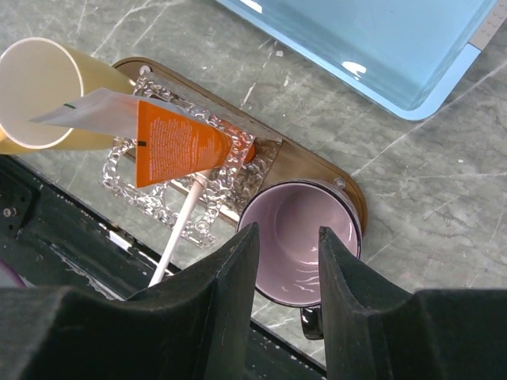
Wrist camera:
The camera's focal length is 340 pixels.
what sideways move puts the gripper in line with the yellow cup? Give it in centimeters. 20.2 centimetres left
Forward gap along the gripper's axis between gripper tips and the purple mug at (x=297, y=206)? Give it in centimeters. About 10.6 centimetres
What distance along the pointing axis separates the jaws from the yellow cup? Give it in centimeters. About 16.7 centimetres
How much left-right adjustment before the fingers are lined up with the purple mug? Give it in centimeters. 0.3 centimetres right
